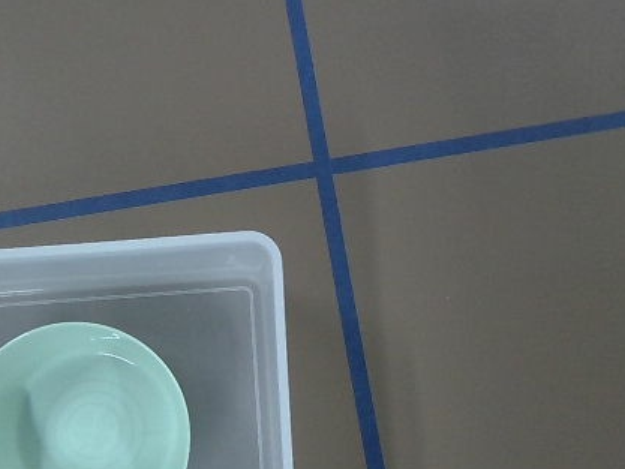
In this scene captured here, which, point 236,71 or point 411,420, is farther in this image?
point 236,71

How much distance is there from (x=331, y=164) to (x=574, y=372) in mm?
185

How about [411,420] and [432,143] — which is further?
[432,143]

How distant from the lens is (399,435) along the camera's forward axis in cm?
39.2

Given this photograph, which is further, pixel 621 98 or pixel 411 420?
pixel 621 98

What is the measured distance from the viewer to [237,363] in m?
0.393

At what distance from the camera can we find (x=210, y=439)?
0.386 meters

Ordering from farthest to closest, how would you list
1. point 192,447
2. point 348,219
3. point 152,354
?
1. point 348,219
2. point 192,447
3. point 152,354

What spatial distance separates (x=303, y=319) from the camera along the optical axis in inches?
15.79

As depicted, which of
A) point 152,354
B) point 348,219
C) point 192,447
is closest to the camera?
point 152,354

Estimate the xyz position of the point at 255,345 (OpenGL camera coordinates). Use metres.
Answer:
(-0.032, -0.063, -0.394)

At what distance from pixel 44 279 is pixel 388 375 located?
196 mm

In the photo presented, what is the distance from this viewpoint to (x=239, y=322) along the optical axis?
396 millimetres

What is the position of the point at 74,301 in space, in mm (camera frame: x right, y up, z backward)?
(-136, -38, -391)

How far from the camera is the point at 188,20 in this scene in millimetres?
426

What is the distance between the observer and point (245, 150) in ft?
1.360

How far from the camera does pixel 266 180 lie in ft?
1.354

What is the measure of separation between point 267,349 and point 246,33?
0.626ft

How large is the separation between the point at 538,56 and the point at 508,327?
16.6cm

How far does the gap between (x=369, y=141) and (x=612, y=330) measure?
0.179 meters

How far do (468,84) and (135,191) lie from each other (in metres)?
0.209

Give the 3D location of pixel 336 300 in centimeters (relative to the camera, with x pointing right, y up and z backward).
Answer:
(1.4, -3.8, -40.3)

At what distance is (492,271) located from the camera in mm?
411
